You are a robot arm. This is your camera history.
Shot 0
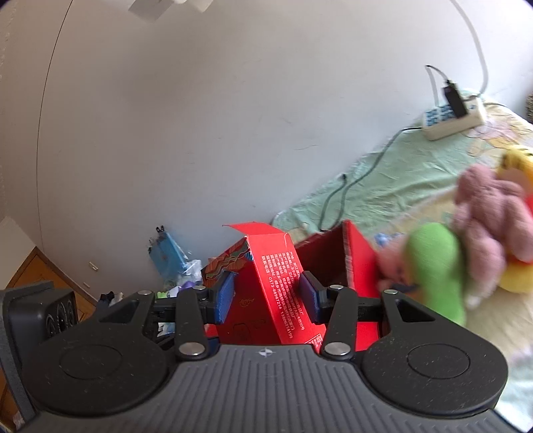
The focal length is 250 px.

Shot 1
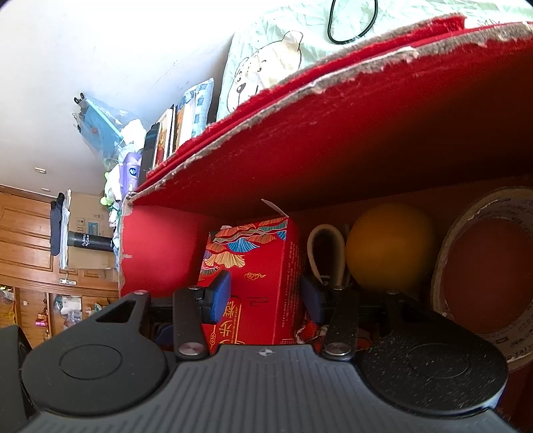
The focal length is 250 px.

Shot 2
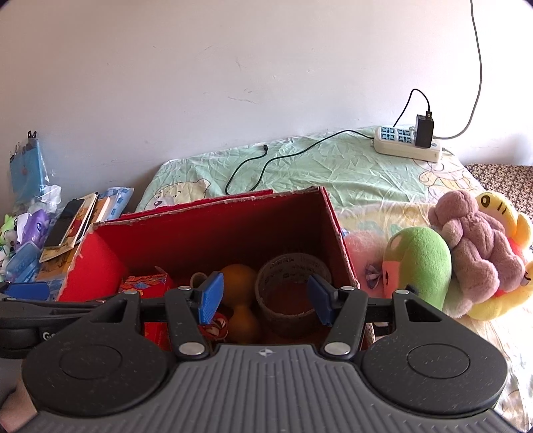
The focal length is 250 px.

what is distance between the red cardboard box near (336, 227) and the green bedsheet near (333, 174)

about 29.7 centimetres

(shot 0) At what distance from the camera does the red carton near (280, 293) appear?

about 12.6 centimetres

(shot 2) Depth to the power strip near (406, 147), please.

about 45.5 centimetres

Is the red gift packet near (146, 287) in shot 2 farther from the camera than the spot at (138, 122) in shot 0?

no

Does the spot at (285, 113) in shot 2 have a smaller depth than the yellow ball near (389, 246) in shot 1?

no

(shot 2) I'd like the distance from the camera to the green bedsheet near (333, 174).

about 46.4 centimetres

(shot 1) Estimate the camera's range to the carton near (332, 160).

about 10.5 centimetres

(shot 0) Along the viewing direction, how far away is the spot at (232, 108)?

about 60.7 centimetres

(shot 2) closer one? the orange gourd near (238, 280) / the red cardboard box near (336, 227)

the red cardboard box

